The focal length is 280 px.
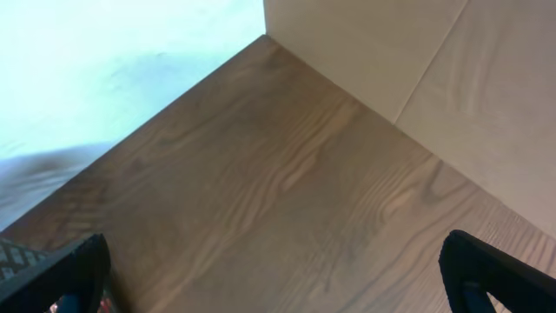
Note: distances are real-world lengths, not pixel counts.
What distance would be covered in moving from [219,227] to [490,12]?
531 millimetres

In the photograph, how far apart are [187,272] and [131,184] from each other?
0.741 feet

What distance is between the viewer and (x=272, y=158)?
1.984 feet

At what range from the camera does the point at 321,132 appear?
0.624 metres

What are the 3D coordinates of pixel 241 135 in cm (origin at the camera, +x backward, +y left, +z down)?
(-63.3, 7.7, -4.5)

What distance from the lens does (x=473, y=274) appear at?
8.1cm

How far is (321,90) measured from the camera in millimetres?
670

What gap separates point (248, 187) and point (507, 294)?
0.526 meters

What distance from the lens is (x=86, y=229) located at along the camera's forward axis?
56.5 cm

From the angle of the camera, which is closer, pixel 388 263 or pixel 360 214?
pixel 388 263

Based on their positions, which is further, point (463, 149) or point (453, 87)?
point (463, 149)

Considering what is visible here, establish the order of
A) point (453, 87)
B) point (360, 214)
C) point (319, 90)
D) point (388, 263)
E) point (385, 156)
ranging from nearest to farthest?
1. point (453, 87)
2. point (388, 263)
3. point (360, 214)
4. point (385, 156)
5. point (319, 90)

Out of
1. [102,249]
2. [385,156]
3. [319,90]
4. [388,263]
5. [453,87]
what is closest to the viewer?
[102,249]

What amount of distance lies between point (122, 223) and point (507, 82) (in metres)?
0.697

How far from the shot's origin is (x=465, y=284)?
85mm

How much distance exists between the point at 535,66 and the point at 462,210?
288 millimetres

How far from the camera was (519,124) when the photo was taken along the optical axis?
409 millimetres

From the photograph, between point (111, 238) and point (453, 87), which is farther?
point (111, 238)

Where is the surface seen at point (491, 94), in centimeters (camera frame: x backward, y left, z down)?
(-41.0, -31.7, -9.0)

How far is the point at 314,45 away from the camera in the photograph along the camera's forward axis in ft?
2.097

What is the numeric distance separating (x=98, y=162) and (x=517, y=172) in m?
0.819

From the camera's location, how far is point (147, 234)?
55.3 cm

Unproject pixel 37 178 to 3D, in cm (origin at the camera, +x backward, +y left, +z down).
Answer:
(-56.0, 47.7, 4.7)
